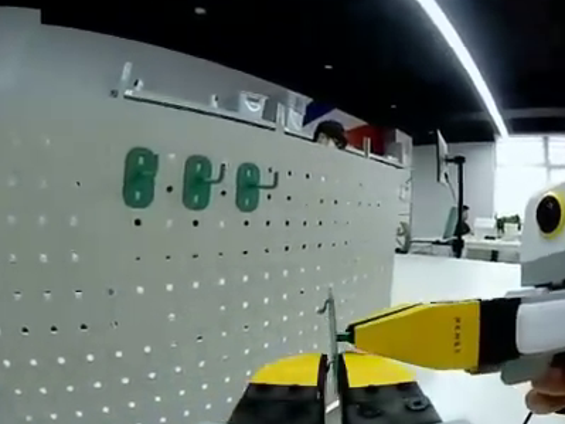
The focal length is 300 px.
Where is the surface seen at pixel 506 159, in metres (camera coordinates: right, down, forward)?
(4.096, -0.999, 4.360)

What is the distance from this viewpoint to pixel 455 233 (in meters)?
1.98

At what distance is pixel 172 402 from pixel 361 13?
9.715ft

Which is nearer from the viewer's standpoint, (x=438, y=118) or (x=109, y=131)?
(x=109, y=131)

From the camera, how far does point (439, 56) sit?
8.989 feet

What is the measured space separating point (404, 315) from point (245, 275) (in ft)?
0.65

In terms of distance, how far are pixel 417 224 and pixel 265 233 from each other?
16.960ft

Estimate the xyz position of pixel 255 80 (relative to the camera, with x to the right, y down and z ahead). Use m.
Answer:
(-0.357, -1.548, 3.308)

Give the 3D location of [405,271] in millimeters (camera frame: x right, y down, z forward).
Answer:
(621, 306, 1414)

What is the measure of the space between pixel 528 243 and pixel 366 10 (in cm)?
283.5

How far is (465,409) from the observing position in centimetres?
32.1

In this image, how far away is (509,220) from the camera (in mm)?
3169

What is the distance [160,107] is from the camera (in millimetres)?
215

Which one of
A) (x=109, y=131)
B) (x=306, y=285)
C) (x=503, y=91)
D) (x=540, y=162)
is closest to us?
(x=109, y=131)

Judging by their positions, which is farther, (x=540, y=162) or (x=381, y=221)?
(x=540, y=162)

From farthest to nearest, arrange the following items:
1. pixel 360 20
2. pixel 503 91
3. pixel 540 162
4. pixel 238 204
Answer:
pixel 540 162 → pixel 503 91 → pixel 360 20 → pixel 238 204

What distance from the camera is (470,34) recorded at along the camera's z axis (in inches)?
88.90

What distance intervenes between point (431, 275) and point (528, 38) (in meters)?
2.90

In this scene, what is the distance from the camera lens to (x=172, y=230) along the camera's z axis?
23.0 centimetres

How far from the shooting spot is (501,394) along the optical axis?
1.065ft

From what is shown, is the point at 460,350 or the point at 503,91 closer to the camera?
the point at 460,350

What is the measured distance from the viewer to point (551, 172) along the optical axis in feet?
12.50

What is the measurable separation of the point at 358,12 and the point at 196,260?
2841mm
